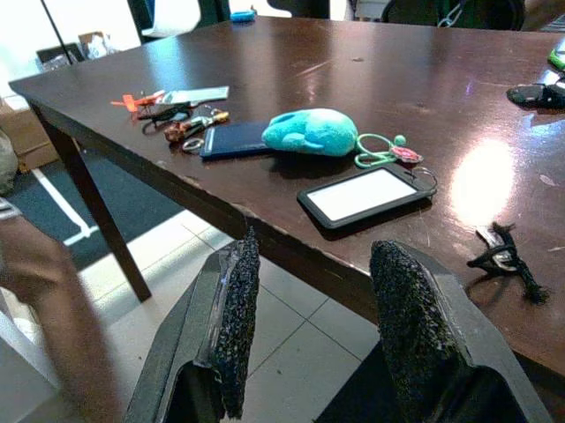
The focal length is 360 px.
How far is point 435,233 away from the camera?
24.9 cm

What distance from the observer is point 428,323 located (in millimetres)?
75

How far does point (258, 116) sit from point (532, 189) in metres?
0.311

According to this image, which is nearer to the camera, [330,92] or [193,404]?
[193,404]

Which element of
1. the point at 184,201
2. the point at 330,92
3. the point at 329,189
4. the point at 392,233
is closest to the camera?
the point at 392,233

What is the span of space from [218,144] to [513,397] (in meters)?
0.369

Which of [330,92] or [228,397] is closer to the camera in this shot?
[228,397]

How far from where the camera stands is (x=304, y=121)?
13.74 inches

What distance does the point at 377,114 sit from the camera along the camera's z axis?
429 mm

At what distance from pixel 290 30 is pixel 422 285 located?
920 mm

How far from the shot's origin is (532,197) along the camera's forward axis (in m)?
0.270

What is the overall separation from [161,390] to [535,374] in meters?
0.194

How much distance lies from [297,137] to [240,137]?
9.0 cm

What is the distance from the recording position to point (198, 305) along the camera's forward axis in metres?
0.077

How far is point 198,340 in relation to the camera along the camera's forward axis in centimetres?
6.9

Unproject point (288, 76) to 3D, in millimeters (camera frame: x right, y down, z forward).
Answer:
(10, -216, 590)

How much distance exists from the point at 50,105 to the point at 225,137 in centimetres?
38.2

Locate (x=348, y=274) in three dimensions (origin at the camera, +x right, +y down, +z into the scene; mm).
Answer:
(45, 46, 243)

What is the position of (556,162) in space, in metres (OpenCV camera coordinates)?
(0.237, -0.038, 0.308)

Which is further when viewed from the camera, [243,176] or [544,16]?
[544,16]

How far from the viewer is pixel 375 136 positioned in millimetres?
375

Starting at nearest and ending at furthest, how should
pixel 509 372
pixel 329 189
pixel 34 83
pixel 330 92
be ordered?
pixel 509 372 < pixel 329 189 < pixel 330 92 < pixel 34 83

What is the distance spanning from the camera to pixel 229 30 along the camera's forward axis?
0.926 m
